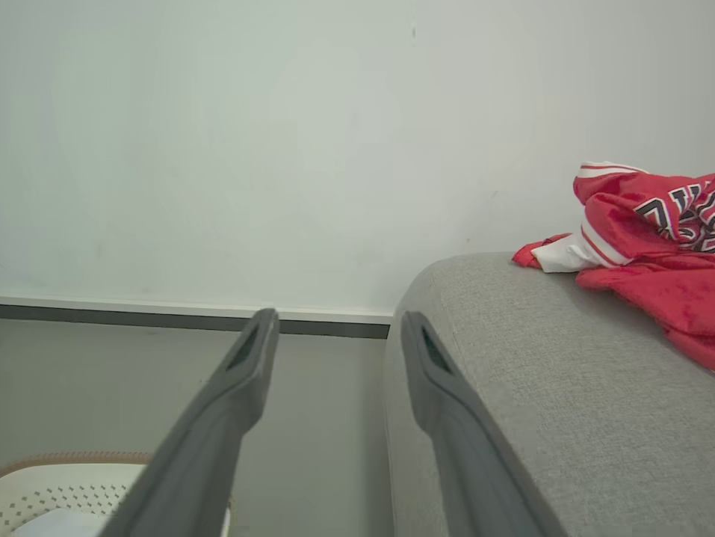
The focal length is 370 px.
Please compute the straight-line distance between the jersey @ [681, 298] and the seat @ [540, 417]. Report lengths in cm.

15.7cm

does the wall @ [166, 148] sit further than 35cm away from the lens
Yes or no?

Yes

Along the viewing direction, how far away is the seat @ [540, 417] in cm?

25.4cm

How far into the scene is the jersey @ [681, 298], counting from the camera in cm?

29.0cm

